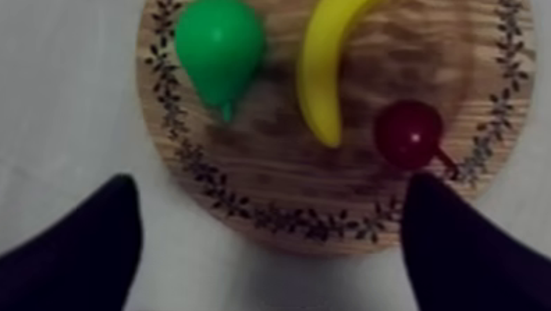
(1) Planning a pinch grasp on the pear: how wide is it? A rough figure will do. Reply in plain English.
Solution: Probably around 64 millimeters.
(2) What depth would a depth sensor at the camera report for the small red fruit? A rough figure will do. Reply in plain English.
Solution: 349 millimeters from the camera.
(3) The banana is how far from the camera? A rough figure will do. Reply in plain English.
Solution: 370 millimeters.
